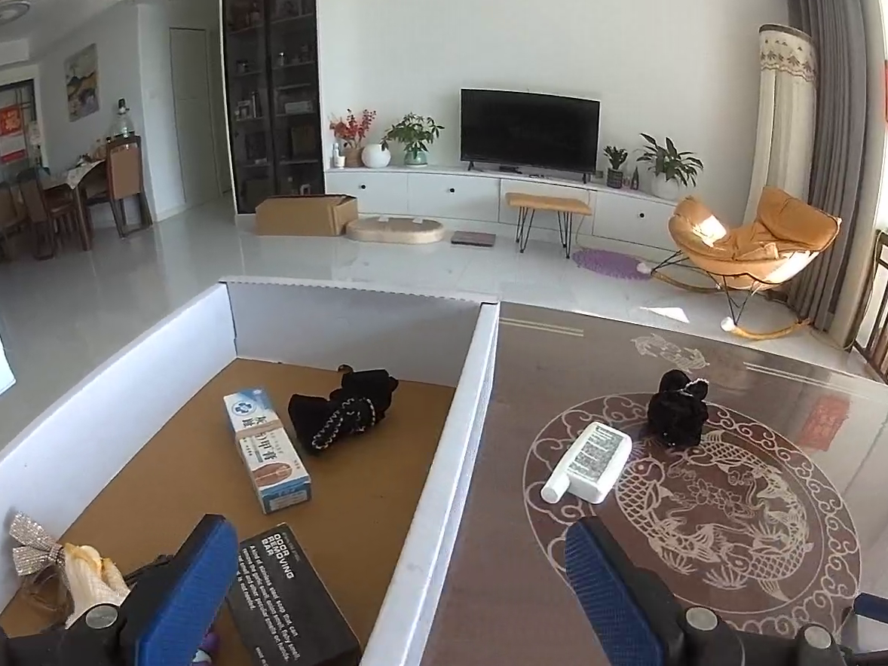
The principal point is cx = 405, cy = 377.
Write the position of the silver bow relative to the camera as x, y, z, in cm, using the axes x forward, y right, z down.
[22.6, -23.9, 9.7]
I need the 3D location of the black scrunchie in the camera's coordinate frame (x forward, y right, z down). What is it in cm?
[39.3, 27.3, 0.8]
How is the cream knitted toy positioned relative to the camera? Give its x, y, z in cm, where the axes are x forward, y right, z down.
[20.9, -17.5, 10.1]
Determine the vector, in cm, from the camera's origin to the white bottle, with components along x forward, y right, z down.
[35.7, 16.0, 5.6]
